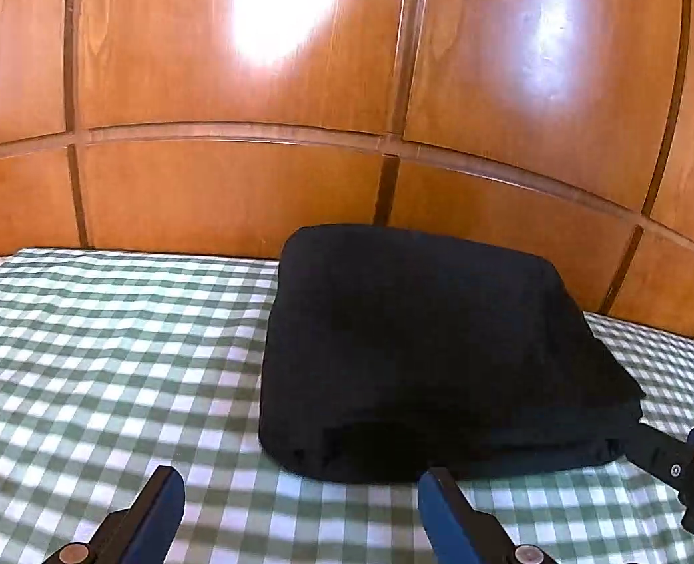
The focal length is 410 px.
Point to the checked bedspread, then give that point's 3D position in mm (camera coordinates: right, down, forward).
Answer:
(56,375), at (-235, 68, 264)

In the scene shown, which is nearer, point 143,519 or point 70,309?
point 143,519

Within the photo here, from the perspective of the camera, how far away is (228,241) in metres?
0.494

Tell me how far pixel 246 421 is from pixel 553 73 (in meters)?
0.489

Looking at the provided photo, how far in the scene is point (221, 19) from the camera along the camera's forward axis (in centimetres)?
36.5

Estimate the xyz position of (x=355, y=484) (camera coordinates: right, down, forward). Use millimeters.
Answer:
(7, 121, 224)

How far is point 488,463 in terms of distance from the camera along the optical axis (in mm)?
237

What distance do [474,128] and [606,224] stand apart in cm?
23.6

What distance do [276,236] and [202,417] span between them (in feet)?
0.926

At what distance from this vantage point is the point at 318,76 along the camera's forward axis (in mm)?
404

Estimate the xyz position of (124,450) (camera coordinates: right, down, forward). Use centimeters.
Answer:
(-14.3, 10.5, 21.7)

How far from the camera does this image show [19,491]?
0.166 m

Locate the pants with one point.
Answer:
[430,354]

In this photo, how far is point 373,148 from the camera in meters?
0.445

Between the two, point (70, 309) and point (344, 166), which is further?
point (344, 166)

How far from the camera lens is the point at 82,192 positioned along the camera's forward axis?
17.57 inches

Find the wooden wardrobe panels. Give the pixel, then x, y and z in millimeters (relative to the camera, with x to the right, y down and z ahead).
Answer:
(242, 62), at (-104, -246, 391)

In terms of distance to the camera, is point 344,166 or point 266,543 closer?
point 266,543

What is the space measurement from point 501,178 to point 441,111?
0.356 ft

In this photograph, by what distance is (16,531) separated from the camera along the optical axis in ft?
0.469
